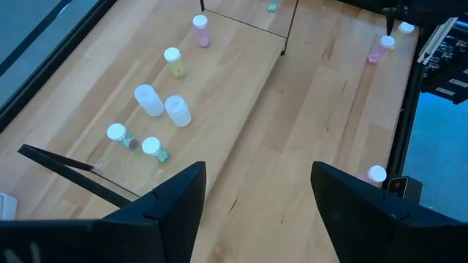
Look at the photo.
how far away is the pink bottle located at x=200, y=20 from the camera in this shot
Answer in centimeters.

The camera is separated from the pink bottle located at x=200, y=20 by 43.4 centimetres.

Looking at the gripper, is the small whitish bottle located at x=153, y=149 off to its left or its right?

Compared with the jaws, the small whitish bottle located at x=153, y=149 is off to the left.

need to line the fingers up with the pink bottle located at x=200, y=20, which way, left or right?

To center on the pink bottle located at x=200, y=20, the arm must translate left.

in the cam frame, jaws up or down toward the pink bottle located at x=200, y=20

To be aimed dead at the pink bottle located at x=200, y=20, I should move in my camera view up.

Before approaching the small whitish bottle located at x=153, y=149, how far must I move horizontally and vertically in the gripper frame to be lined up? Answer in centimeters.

To center the small whitish bottle located at x=153, y=149 on the tool axis, the gripper moves 13.2 centimetres left and 8.5 centimetres down.

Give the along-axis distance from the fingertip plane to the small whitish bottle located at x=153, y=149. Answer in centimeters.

For the fingertips to be even with the small whitish bottle located at x=153, y=149, the arm must advance 22.2 centimetres.

